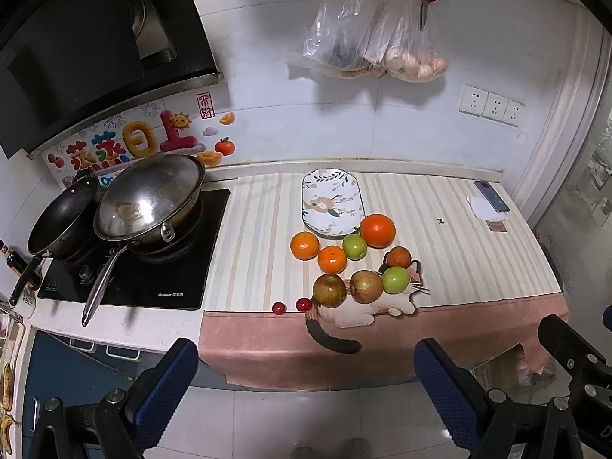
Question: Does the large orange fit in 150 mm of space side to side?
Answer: Yes.

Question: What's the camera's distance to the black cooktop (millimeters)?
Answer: 612 mm.

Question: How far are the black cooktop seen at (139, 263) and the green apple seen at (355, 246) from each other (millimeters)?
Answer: 558 mm.

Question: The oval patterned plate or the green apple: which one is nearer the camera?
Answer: The green apple.

